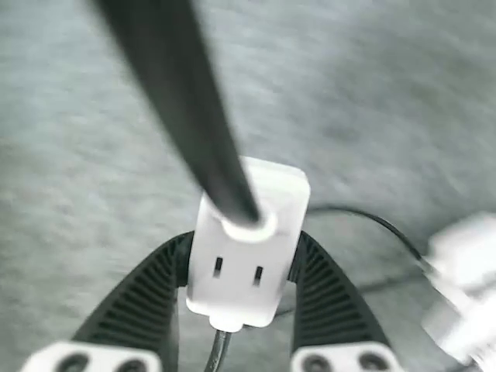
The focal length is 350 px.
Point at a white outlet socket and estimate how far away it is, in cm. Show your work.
Location: (241, 280)
Edges: (194, 233), (293, 257)
Span in pixels = √((293 − 194)² + (257 − 233)²) = 102 px
Physical span ≈ 3.3 cm
Distance = focal length × physical span ÷ span in pixels = 350 × 3.3 ÷ 102 = 11.3 cm
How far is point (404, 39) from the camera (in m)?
0.196
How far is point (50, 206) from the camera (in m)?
0.222
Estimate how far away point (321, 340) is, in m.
0.082
